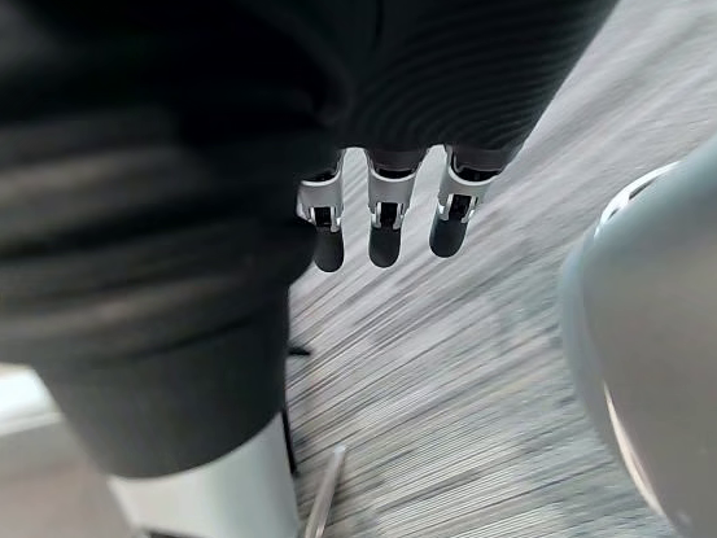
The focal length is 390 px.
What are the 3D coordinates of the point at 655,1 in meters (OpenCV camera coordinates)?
(0.385, -0.347, 0.509)

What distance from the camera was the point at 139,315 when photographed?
0.050m

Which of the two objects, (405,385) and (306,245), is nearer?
(306,245)

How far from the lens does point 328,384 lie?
757 millimetres

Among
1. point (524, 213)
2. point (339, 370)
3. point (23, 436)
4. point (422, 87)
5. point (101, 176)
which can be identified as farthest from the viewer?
point (339, 370)

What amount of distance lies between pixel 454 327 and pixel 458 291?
59 mm

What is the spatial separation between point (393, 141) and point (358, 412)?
0.699m

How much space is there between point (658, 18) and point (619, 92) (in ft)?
0.323

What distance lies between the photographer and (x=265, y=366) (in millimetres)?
62

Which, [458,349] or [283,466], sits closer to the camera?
[283,466]

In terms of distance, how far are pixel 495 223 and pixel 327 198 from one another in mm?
516

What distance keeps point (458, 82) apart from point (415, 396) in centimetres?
64.4

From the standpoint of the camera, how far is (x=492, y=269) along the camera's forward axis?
1.969 ft

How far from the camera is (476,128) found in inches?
3.13

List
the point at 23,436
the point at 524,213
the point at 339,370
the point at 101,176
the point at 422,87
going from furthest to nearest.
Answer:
the point at 339,370 → the point at 524,213 → the point at 23,436 → the point at 422,87 → the point at 101,176

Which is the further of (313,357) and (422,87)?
(313,357)

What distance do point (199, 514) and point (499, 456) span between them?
2.014ft

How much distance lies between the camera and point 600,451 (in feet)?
1.646

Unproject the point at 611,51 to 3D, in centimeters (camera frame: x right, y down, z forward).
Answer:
(34.2, -29.5, 53.6)

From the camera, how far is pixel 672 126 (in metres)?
0.491

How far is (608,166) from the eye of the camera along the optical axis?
0.527 meters

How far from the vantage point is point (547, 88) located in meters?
0.076

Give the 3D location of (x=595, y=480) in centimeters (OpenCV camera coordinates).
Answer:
(31.1, 27.8, 50.3)
